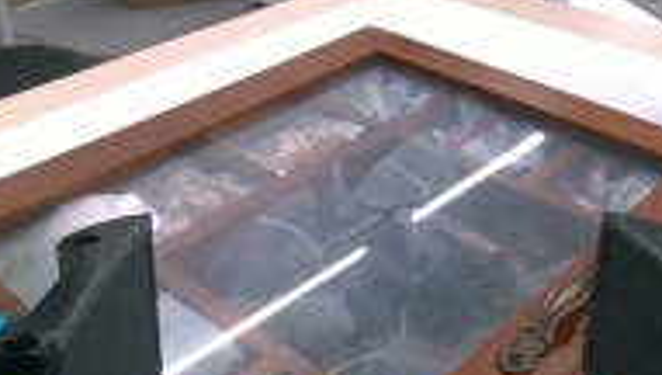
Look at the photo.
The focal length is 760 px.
Operator: Which one's nearer, pixel (x=251, y=317) or pixel (x=431, y=60)?
A) pixel (x=251, y=317)
B) pixel (x=431, y=60)
Robot: A
Operator: Depth check: is pixel (x=410, y=237) in front of the small metal latch at pixel (x=542, y=331) from the camera's point of view?
A) No
B) Yes
Robot: A
Operator: Which one is more distant from the lens: pixel (x=154, y=29) or pixel (x=504, y=366)?
A) pixel (x=154, y=29)
B) pixel (x=504, y=366)
Robot: A
Operator: Tell me the distance from the viewpoint to pixel (x=285, y=39).
A) 0.57 m
B) 0.29 m
Robot: A
Operator: what depth is pixel (x=400, y=130) at
A) 0.21 m
B) 0.33 m
Robot: B
Operator: need distance the small metal latch at pixel (x=542, y=331) to pixel (x=410, y=237)
A) 0.02 m
B) 0.06 m
C) 0.04 m
D) 0.01 m
Robot: B
